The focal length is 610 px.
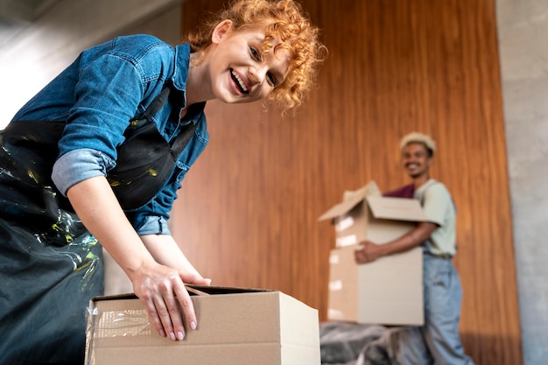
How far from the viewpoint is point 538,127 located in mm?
3586

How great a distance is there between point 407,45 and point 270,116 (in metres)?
1.30

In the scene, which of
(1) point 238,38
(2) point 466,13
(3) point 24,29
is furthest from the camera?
(3) point 24,29

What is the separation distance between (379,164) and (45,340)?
11.4 ft

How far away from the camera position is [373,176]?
4242mm

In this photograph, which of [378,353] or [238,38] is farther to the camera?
[378,353]

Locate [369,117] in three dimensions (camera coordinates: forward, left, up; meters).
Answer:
(4.34, -0.68, 0.46)

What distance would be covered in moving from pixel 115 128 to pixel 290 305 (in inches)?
13.4

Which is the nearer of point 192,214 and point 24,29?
point 192,214

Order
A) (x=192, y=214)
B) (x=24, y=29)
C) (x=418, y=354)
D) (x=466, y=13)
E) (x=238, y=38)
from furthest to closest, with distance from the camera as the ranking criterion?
(x=24, y=29), (x=192, y=214), (x=466, y=13), (x=418, y=354), (x=238, y=38)

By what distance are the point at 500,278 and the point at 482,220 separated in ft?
1.17

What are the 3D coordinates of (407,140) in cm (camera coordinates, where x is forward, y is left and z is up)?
(366, -80, 25)

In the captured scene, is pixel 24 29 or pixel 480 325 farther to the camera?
pixel 24 29

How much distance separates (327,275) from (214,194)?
4.66 feet

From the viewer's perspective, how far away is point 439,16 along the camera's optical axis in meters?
4.17

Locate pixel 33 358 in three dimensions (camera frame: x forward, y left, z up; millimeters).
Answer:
(943, 371, -272)

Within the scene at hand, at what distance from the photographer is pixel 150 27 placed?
603cm

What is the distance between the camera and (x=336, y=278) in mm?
3252

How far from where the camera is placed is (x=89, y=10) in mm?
6590

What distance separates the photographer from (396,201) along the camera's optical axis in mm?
3090

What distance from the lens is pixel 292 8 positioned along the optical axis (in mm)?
1107

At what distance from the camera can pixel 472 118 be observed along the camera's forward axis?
3.84 meters

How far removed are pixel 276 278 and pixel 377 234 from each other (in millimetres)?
1756
